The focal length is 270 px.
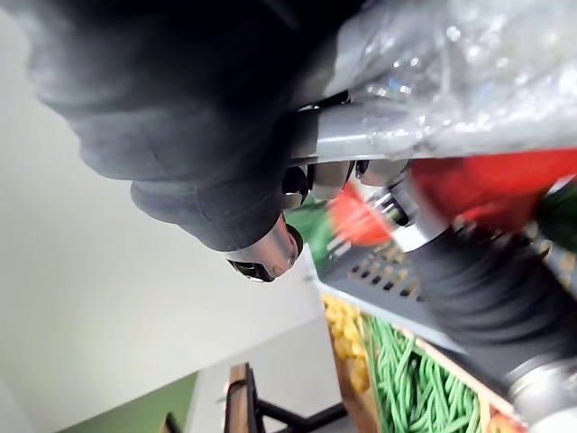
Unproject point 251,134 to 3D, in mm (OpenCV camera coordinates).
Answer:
(-7, -21, 61)

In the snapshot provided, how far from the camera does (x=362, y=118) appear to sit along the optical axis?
64 millimetres

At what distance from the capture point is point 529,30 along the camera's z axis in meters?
0.039

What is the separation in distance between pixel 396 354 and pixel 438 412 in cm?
10.7

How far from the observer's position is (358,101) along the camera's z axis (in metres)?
0.064

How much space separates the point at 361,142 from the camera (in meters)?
0.067

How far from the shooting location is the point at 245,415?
807 mm

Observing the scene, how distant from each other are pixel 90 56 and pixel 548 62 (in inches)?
2.58

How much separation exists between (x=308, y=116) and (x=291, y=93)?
0.033ft

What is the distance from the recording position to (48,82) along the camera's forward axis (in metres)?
0.041

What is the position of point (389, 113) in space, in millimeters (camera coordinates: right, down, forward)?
(24, -25, 61)

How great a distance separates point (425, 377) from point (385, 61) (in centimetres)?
51.1

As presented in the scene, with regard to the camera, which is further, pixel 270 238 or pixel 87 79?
pixel 270 238

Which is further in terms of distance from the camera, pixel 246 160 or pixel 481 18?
pixel 246 160

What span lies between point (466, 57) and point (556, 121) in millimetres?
18

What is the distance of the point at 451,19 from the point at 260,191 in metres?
0.050

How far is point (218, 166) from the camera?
6.1cm

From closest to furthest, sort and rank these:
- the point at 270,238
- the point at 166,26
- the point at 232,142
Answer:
the point at 166,26
the point at 232,142
the point at 270,238

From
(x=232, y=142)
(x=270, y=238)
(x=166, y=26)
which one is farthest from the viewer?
(x=270, y=238)

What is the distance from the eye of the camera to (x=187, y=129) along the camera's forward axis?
53mm

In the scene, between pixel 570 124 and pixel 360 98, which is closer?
pixel 570 124

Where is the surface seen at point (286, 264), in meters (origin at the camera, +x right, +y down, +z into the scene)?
(0.002, 0.016, 0.112)

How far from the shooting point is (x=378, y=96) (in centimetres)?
6.0
